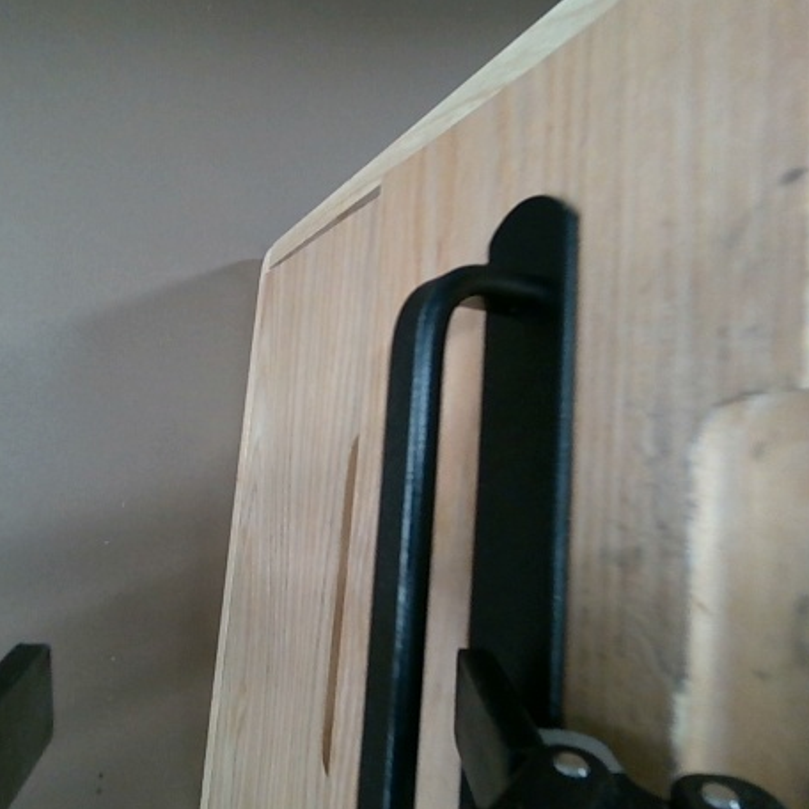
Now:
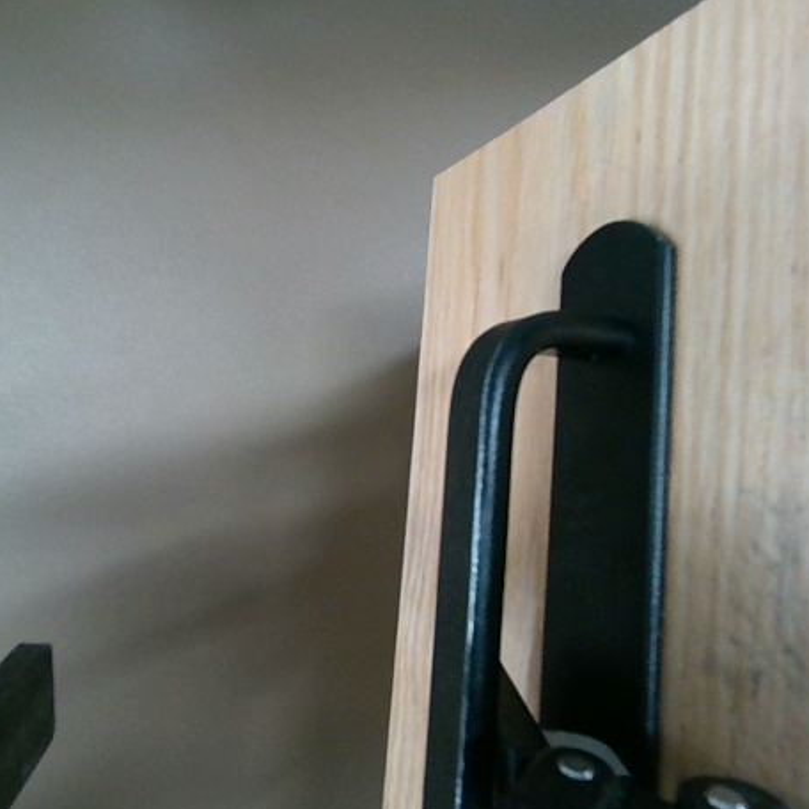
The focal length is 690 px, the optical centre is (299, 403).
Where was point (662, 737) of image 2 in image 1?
moved
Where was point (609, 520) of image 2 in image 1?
moved
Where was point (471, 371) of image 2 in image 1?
moved
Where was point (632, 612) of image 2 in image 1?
moved
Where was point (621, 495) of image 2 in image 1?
moved
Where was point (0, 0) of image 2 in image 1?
out of view
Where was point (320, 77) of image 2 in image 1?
[5, 6]
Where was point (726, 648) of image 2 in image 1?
moved
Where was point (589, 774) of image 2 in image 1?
on the gripper
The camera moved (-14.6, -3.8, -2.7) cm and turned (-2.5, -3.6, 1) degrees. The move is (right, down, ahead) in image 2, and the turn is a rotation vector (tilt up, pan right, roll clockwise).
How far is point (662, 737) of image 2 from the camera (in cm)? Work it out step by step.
In image 1: it moved, so can't triangulate
Depth ≈ 12.4 cm
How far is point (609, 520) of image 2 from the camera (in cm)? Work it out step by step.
In image 1: it moved, so can't triangulate
Depth ≈ 13.8 cm
